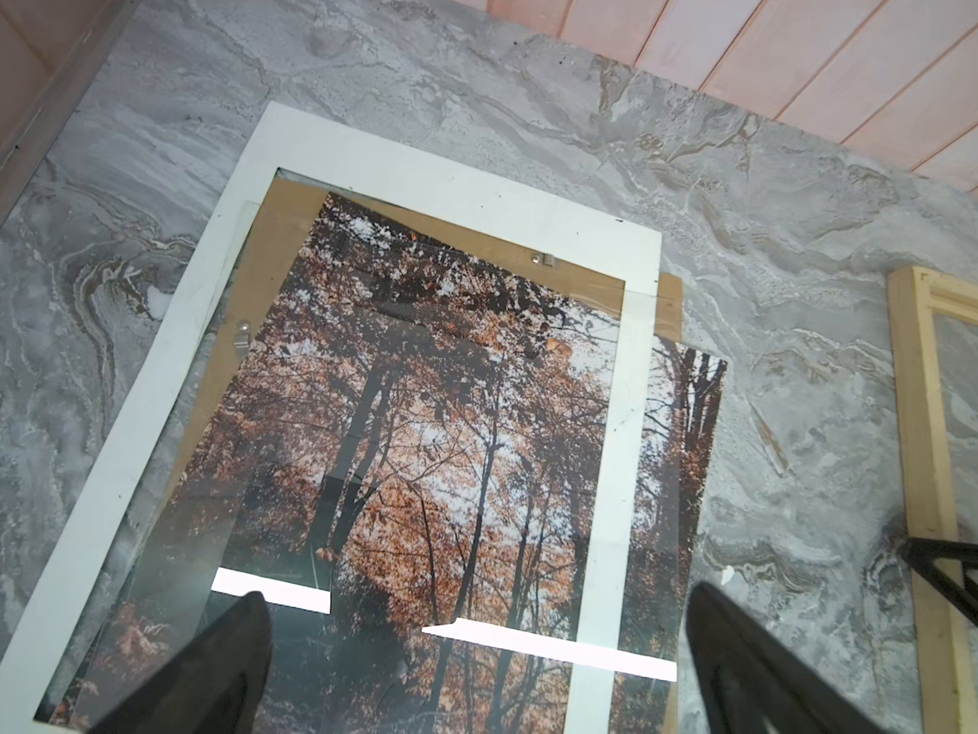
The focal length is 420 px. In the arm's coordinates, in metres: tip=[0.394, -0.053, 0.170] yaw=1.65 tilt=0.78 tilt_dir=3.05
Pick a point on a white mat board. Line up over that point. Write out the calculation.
White mat board: at (453, 170)
Spot straight below the gripper: (430, 550)
Error right in the picture ≈ 0.010 m
Error up in the picture ≈ 0.243 m
Picture right, in the arm's axes = (cos(yaw), sin(yaw)) = (cos(1.65), sin(1.65)) = (-0.079, 0.997)
Picture up, in the arm's axes = (-sin(yaw), cos(yaw)) = (-0.997, -0.079)
Move = error right × picture right + error up × picture up = 0.010 × (-0.079, 0.997) + 0.243 × (-0.997, -0.079) = (-0.243, -0.009) m
New position = tip + move = (0.394, -0.053) + (-0.243, -0.009) = (0.151, -0.062) m
Length of the move = √((-0.243)² + (-0.009)²) = 0.243 m
Lined up before moving (within 0.02 m)? 0.243 ≥ 0.02, so no
